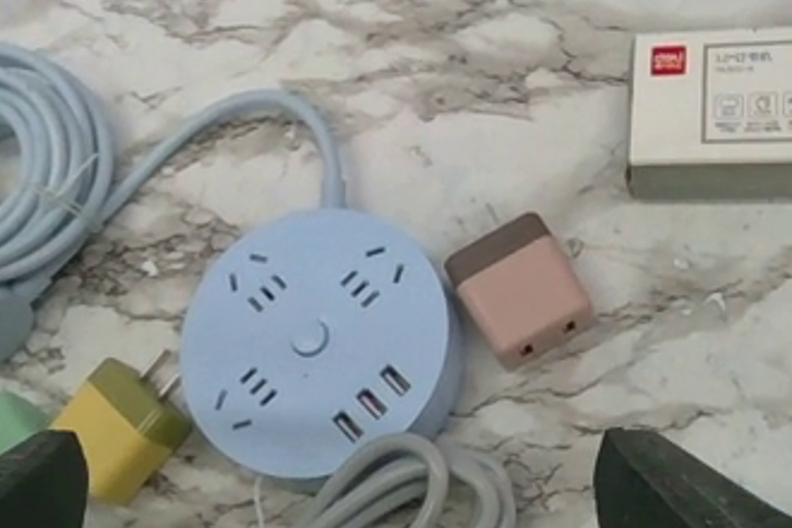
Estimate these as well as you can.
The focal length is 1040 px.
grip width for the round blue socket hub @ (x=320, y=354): 0.108 m
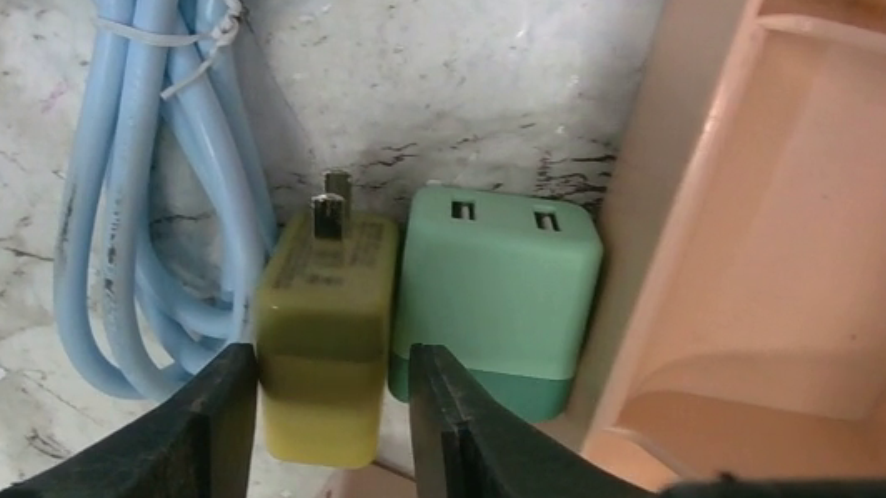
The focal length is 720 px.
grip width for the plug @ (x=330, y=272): 0.026 m
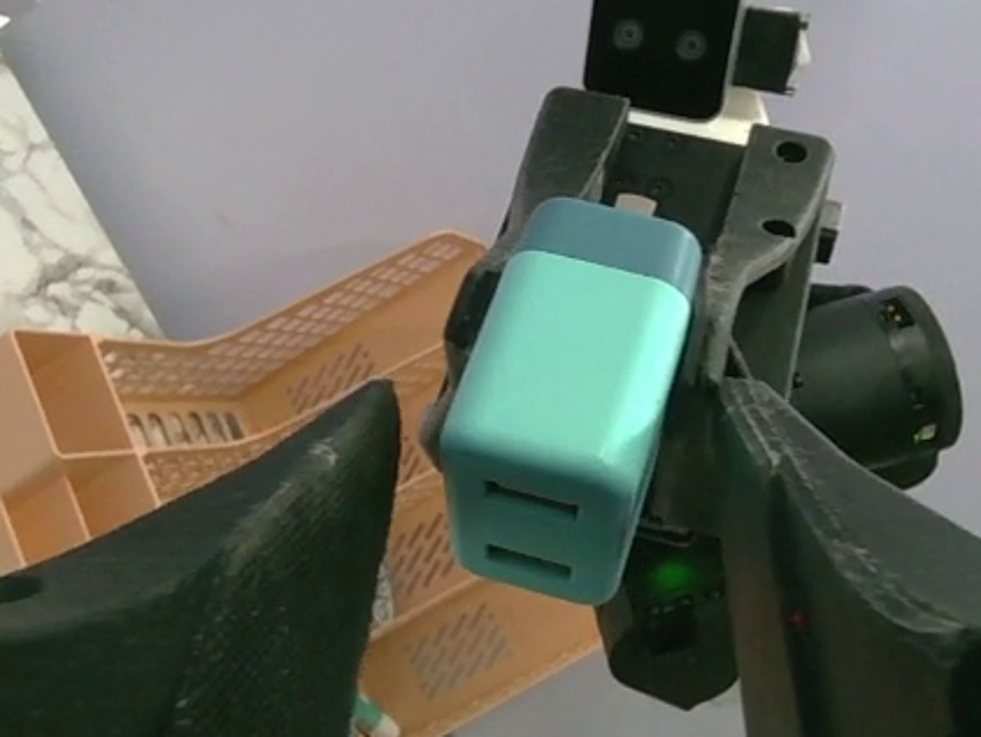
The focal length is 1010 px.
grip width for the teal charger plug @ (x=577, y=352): 0.026 m
